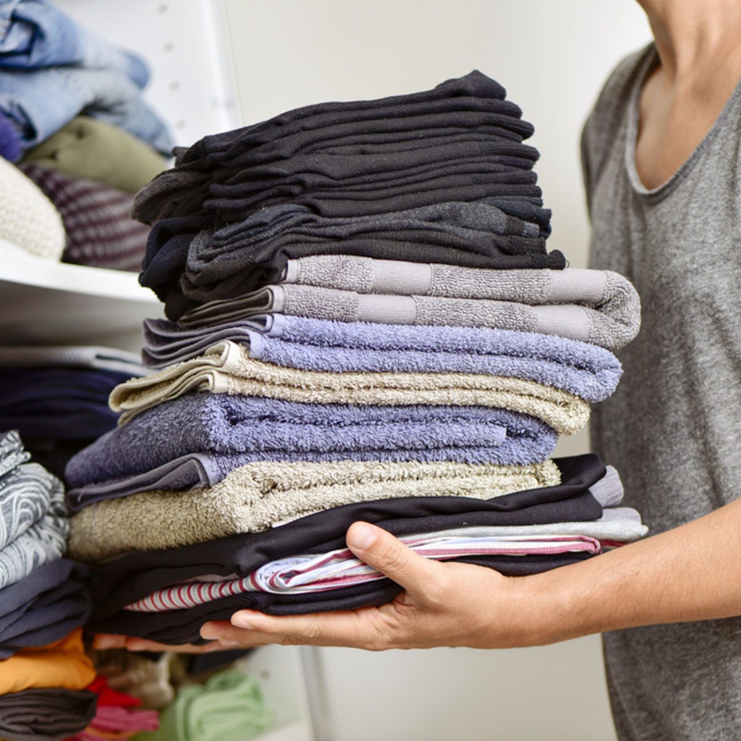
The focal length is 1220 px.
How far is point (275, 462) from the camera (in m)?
0.646
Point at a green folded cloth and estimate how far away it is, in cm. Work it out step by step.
Location: (99, 154)
Endpoints: (26, 152), (167, 166)
Size in the image = sqrt((167 - 26)**2 + (166 - 152)**2) = 142 px
Physical size ~ 11.0 cm
Depth = focal length * physical size / size in the image = 1220 * 11.0 / 142 = 94.5 cm
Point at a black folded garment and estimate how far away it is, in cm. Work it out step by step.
Location: (323, 540)
Endpoints: (94, 606), (594, 499)
Size in the image = sqrt((594 - 94)**2 + (606 - 499)**2) = 511 px
Physical size ~ 27.8 cm
Depth = focal length * physical size / size in the image = 1220 * 27.8 / 511 = 66.4 cm
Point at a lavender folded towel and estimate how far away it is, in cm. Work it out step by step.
Location: (292, 438)
Endpoints: (70, 464), (548, 427)
Size in the image = sqrt((548 - 70)**2 + (464 - 427)**2) = 479 px
Physical size ~ 26.2 cm
Depth = focal length * physical size / size in the image = 1220 * 26.2 / 479 = 66.7 cm
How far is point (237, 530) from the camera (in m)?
0.629
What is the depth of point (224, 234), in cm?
64.9
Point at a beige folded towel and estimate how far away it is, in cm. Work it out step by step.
Location: (280, 501)
Endpoints: (73, 531), (554, 464)
Size in the image = sqrt((554 - 73)**2 + (531 - 464)**2) = 486 px
Physical size ~ 26.5 cm
Depth = focal length * physical size / size in the image = 1220 * 26.5 / 486 = 66.5 cm
